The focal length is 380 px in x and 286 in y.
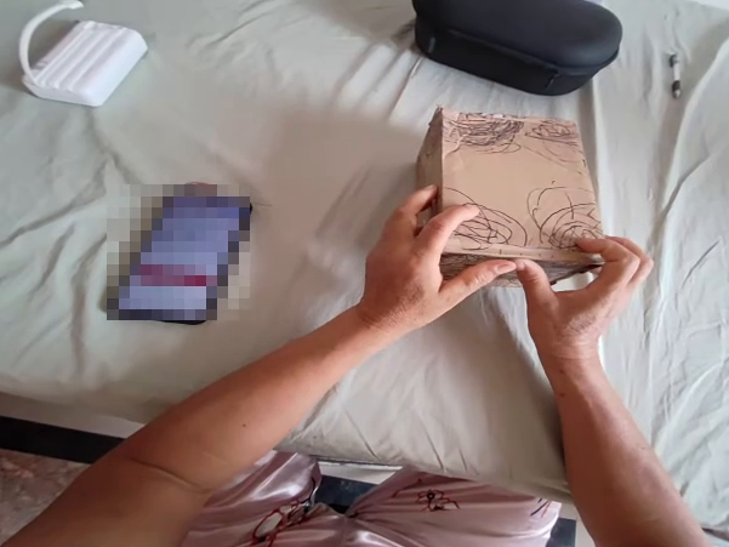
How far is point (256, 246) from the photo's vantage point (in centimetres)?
40.2

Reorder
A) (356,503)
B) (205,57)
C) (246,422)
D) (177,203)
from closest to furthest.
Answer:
(246,422) < (177,203) < (356,503) < (205,57)

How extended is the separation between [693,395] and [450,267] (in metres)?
0.313

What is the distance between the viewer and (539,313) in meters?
0.298

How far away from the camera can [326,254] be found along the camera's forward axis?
392 millimetres

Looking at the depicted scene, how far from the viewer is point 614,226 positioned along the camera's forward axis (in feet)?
1.419

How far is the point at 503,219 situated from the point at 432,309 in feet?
0.366

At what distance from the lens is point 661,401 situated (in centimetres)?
35.0

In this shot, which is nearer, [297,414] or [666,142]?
[297,414]

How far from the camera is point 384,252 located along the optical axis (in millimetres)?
297

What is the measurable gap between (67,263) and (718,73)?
102.8 cm

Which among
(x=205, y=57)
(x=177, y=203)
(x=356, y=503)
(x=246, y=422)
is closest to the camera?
(x=246, y=422)

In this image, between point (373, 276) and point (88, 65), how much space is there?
433 millimetres

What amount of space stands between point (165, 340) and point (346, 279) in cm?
16.7

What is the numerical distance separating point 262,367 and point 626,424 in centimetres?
29.2

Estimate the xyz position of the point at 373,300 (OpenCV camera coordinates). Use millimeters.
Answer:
(9, 28, 304)

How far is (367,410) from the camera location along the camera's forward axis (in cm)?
33.5

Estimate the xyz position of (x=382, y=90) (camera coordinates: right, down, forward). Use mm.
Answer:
(26, -323, 502)

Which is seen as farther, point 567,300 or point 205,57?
point 205,57

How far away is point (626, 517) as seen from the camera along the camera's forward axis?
0.872 ft

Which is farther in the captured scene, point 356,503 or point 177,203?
point 356,503

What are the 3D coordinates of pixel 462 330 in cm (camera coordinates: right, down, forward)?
(9.7, 7.4, 36.8)

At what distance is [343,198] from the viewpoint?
0.418 meters
